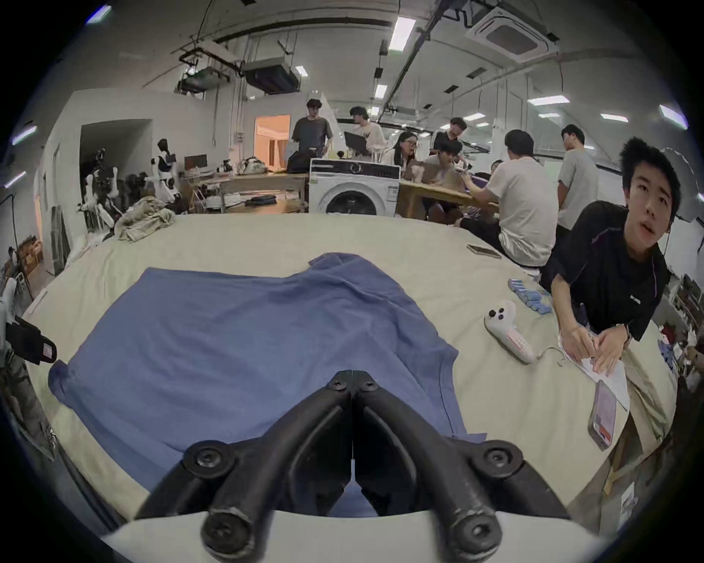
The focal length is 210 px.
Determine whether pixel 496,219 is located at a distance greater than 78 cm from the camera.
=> Yes.
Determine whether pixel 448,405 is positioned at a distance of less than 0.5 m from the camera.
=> Yes.
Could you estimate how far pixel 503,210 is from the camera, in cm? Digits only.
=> 98.3
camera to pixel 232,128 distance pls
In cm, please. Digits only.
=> 406.8
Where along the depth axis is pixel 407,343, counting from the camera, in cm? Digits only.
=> 28.0
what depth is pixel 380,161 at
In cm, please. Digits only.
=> 125.8
